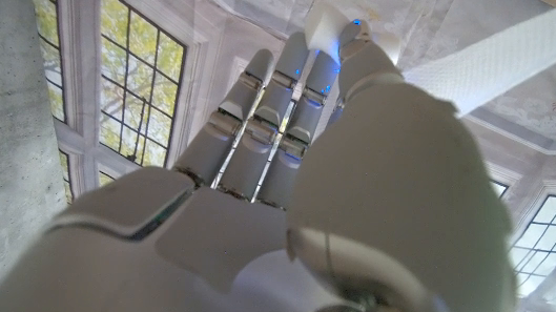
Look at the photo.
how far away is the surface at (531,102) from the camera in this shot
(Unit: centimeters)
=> 46.8 centimeters
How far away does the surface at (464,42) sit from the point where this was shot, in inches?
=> 16.7 inches
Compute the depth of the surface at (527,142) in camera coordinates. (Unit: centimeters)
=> 49.4 centimeters
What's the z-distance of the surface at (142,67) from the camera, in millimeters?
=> 460 millimeters
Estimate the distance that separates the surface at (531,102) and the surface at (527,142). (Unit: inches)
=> 3.2 inches
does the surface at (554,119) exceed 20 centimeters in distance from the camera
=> yes
